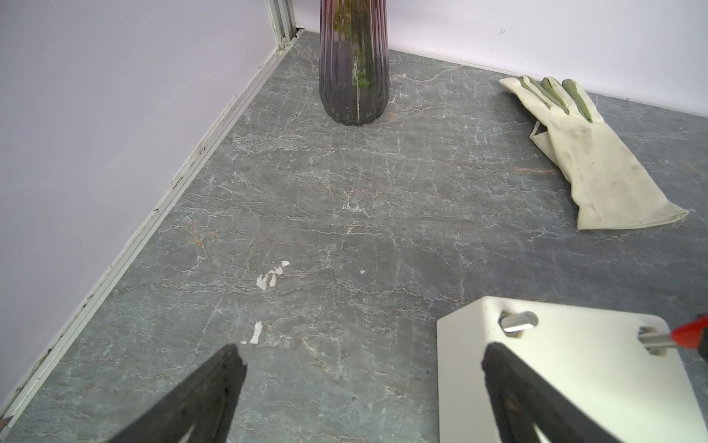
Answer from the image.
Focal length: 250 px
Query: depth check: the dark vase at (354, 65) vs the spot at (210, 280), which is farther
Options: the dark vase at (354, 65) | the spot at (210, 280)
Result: the dark vase at (354, 65)
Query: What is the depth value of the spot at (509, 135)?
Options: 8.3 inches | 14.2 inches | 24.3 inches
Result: 14.2 inches
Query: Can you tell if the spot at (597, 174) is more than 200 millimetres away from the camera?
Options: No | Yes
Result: Yes
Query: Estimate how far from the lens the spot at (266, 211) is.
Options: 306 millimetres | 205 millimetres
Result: 306 millimetres
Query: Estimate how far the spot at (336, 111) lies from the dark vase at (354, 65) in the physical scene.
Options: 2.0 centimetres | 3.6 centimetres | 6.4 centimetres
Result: 6.4 centimetres
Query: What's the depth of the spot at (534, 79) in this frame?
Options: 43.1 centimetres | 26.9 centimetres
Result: 43.1 centimetres
